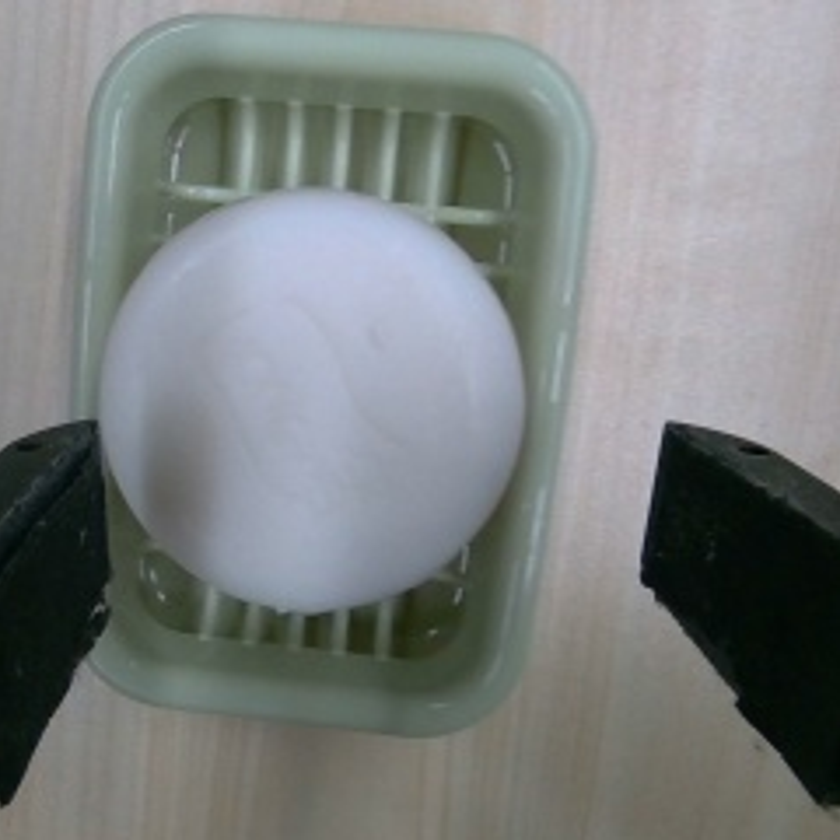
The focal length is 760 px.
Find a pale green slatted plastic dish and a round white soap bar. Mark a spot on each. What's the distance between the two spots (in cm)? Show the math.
Pale green slatted plastic dish: pixel (253, 106), depth ≈ 13.7 cm
Round white soap bar: pixel (313, 369), depth ≈ 10.9 cm
Offset across the image ≈ 5.1 cm
Depth offset = 13.7 − 10.9 = 2.8 cm
Total distance = √(offset across the image² + depth offset²) = √(5.1² + 2.8²) = 5.8 cm
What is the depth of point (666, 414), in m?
0.158
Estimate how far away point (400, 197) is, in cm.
14.5
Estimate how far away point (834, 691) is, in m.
0.069
